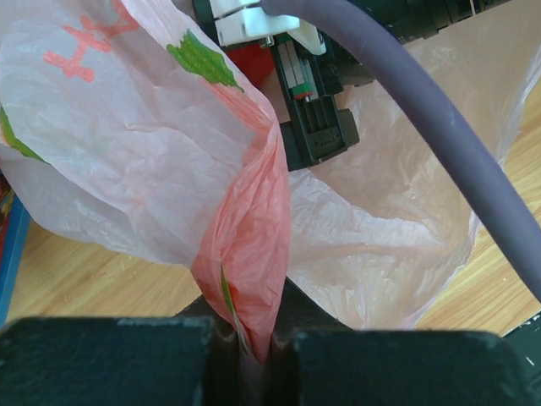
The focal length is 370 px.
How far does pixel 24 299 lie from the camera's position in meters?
0.32

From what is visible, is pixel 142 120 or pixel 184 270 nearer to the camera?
pixel 142 120

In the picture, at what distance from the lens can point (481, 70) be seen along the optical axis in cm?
27.3

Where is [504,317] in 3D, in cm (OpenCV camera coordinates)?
(19.1, 9.4, 30.0)

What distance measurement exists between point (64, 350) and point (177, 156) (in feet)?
0.30

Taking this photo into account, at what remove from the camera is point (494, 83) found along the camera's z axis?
276 mm

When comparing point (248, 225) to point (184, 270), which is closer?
point (248, 225)

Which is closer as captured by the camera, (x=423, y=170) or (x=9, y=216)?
(x=423, y=170)

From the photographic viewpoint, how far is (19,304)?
0.32 metres

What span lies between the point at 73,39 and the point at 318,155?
10.9 cm

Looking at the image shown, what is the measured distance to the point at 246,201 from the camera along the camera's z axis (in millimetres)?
95

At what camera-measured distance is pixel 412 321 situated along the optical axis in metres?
0.29

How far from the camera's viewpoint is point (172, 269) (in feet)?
1.02

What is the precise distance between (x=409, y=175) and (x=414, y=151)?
0.056 ft

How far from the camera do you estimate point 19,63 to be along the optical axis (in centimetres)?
11.3

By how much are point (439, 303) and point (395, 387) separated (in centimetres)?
30.7

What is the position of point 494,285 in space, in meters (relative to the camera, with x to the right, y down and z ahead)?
(0.182, 0.067, 0.300)
